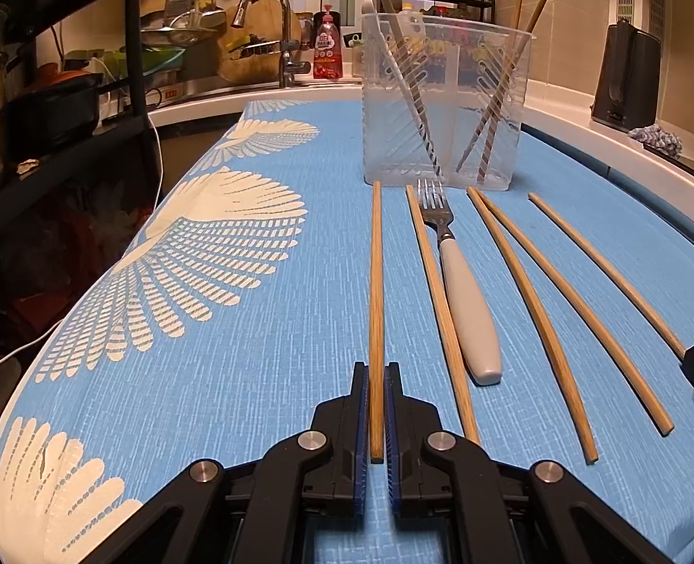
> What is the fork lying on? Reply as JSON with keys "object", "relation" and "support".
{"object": "fork", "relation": "on", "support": "blue patterned surface"}
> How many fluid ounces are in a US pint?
16 US fluid ounces
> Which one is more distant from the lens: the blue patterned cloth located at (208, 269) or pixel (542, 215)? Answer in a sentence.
Of the blue patterned cloth located at (208, 269) and pixel (542, 215), the one with the larger depth is pixel (542, 215).
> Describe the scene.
A robot gripper reaches over a blue surface with white fan-like patterns in a kitchen. Several wooden chopsticks and a fork lie on it, with a clear plastic container holding more utensils behind them. A sink area and counter are visible in the background.
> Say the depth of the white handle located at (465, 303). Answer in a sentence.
The estimated depth of the white handle located at (465, 303) from the camera is 15.4 cm.
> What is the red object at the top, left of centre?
It is a red bottle standing near the sink.
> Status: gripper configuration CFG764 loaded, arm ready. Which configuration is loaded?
The loaded configuration is CFG764.
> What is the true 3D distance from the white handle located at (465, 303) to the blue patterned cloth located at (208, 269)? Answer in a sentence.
From the white handle located at (465, 303) to the blue patterned cloth located at (208, 269) it is 14.7 cm.
